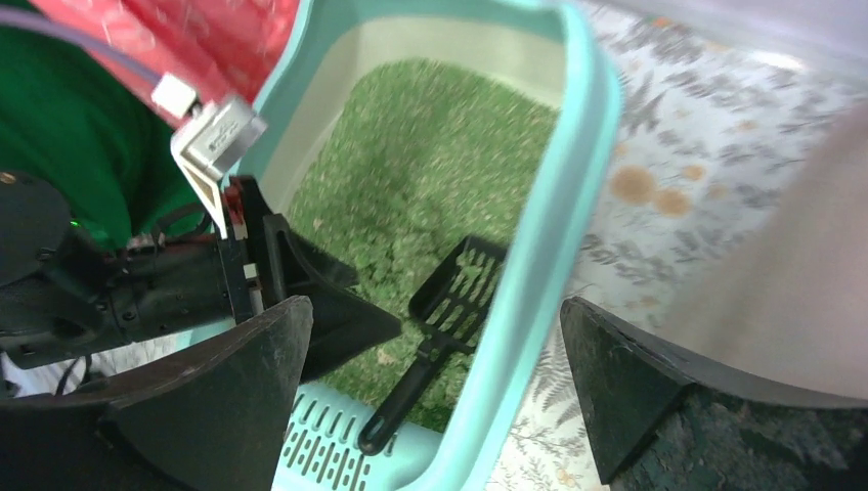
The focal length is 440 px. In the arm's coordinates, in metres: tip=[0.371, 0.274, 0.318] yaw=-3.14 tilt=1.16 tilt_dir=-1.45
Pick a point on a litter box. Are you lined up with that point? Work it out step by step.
Litter box: pixel (516, 40)
Spot straight below the gripper: (504, 339)
Error right in the picture: about 0.018 m
Error up in the picture: about 0.292 m
Picture right, in the arm's axes = (cos(yaw), sin(yaw)) = (cos(-3.14), sin(-3.14)) = (-1.000, -0.002)
Picture up, in the arm's axes = (-sin(yaw), cos(yaw)) = (0.002, -1.000)
Move = error right * picture right + error up * picture up = 0.018 * (-1.000, -0.002) + 0.292 * (0.002, -1.000) = (-0.017, -0.292) m
Target = tip + move = (0.371, 0.274) + (-0.017, -0.292) = (0.354, -0.018) m
Length of the move = sqrt((-0.017)^2 + (-0.292)^2) = 0.292 m
Lined up (within 0.02 m)? 0.292 >= 0.02, so no
